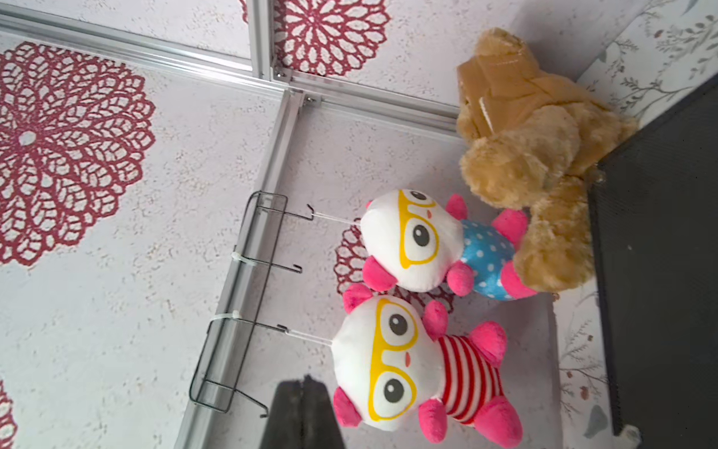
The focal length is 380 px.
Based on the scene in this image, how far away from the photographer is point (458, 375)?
432mm

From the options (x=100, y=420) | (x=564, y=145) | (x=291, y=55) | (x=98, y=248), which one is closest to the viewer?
(x=564, y=145)

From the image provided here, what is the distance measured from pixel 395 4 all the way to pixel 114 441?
581mm

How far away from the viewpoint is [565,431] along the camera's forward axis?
429 millimetres

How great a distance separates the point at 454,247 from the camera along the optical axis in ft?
1.526

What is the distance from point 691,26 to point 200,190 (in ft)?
1.817

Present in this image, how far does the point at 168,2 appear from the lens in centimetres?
50.8

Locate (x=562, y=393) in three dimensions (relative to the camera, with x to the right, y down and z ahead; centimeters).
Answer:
(20.1, 15.8, 44.5)

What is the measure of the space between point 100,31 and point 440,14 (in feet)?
1.767

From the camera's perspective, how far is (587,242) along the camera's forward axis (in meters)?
0.363

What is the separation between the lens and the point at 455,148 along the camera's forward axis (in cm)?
64.4

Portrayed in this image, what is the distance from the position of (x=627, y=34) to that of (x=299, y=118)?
414 mm

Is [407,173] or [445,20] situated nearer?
[445,20]

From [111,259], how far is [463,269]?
0.440 metres

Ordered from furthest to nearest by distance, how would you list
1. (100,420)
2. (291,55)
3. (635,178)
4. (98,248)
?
(291,55), (98,248), (100,420), (635,178)

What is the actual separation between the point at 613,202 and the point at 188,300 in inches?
17.77

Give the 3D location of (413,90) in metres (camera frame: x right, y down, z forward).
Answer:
(0.080, -0.198, 0.604)

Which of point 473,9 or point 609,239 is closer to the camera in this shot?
point 609,239

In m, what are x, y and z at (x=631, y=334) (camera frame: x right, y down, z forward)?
(0.180, 0.067, 0.299)

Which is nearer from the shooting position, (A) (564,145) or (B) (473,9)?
(A) (564,145)

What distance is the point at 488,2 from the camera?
1.526ft

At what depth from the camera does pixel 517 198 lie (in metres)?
0.337

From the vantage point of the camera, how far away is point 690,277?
0.260 m
